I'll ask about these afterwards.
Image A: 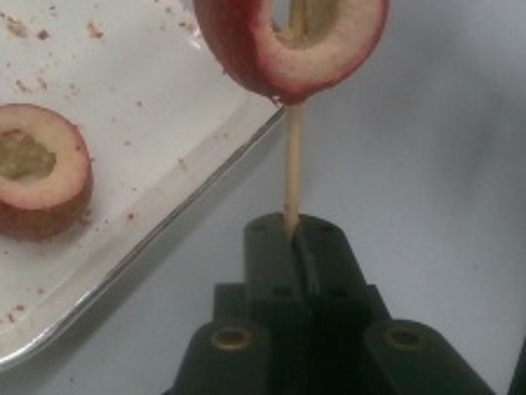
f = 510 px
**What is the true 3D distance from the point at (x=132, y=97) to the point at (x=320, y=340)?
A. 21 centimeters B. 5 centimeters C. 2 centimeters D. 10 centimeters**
D

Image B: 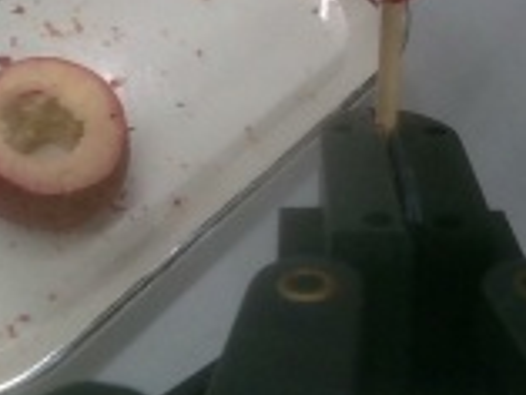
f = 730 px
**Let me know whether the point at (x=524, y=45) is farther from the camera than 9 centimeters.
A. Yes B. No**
A

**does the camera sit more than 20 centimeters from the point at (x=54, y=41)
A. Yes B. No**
B

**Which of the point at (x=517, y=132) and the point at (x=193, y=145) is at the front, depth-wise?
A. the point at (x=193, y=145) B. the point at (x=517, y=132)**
A

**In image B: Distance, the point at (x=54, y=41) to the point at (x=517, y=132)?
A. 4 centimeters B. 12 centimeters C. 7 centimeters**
B

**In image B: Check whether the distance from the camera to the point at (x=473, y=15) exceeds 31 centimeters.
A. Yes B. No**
B

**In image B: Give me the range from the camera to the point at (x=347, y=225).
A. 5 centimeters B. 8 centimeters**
B

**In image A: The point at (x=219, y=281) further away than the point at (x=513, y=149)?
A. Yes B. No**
B

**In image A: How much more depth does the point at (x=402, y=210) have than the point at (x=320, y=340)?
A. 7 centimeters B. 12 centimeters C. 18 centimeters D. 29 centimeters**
B

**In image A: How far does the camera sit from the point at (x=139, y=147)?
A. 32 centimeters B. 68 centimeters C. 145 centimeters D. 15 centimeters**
D

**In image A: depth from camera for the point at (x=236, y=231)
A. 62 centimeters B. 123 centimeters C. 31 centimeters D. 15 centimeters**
D

